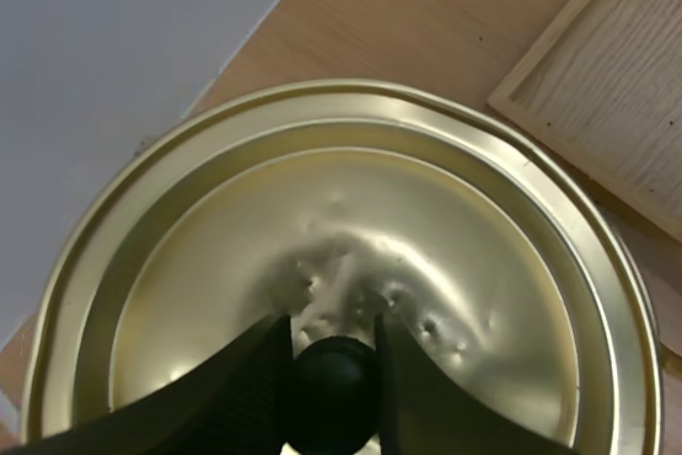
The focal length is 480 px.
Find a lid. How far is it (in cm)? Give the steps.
Location: (333, 204)
Edge pixels: (67, 245), (648, 313)
Size in the image = √((648 − 67)² + (313 − 245)²) = 585 px
Actual size ≈ 16.1 cm
Distance from the camera = focal length × actual size ÷ size in the image = 480 × 16.1 ÷ 585 = 13.2 cm
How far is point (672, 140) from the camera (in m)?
0.235
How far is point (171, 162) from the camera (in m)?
0.139
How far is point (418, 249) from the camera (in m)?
0.142
